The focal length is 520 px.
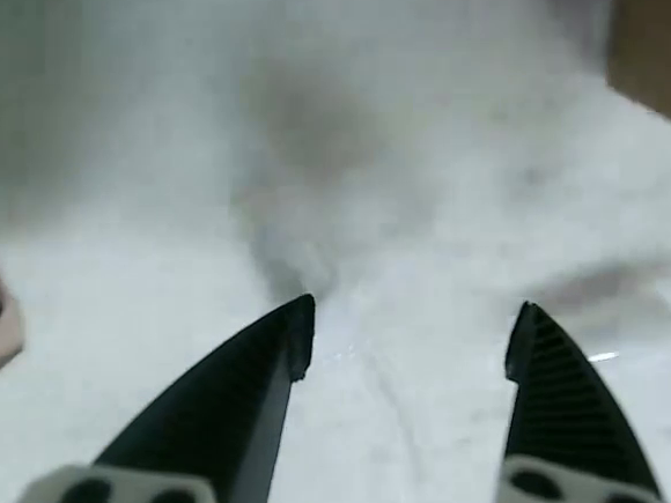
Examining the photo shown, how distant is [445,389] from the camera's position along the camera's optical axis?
17.1cm

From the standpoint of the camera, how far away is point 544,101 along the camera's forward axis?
5.01 inches

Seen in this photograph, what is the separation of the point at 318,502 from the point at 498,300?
0.103 metres

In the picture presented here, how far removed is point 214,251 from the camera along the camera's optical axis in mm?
143

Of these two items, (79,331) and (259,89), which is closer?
(259,89)

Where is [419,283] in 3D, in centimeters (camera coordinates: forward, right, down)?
(15.0, 2.4, 0.9)

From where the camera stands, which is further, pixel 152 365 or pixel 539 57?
pixel 152 365

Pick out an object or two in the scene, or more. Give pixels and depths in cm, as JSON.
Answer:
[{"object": "box", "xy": [660, 52], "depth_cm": 10.3}]

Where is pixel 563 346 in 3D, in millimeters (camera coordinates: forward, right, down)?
(113, 50, 21)

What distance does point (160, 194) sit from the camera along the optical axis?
0.134m

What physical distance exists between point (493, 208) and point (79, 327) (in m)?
0.123

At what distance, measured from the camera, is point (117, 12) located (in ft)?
0.369

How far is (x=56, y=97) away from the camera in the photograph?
121 millimetres

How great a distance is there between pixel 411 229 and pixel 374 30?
0.168ft

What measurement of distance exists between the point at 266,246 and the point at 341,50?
5.4cm

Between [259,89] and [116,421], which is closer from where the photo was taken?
[259,89]

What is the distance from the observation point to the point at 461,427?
0.591 ft

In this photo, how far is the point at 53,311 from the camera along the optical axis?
152mm
